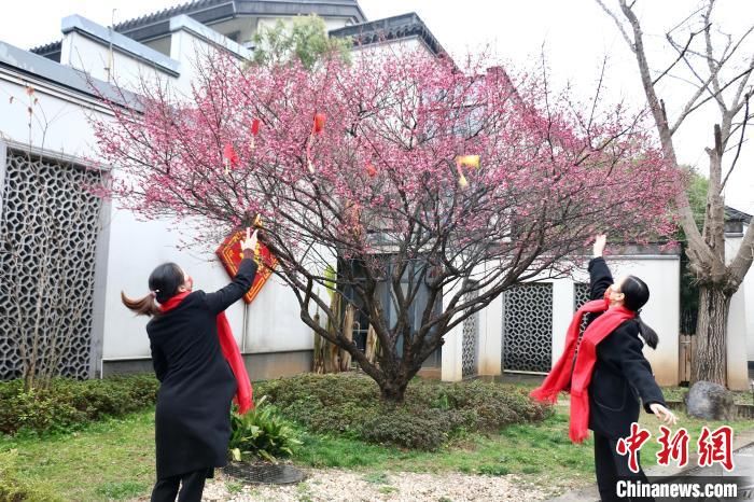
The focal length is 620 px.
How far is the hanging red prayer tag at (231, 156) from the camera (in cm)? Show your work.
Opposite edges: (225, 144), (235, 165)
Real span ≈ 21.4 cm
Span in the image = √((235 − 225)² + (165 − 144)²) = 23 px
Distance from the camera = focal length × real span / span in the image = 620 × 21.4 / 23 = 576.9 cm
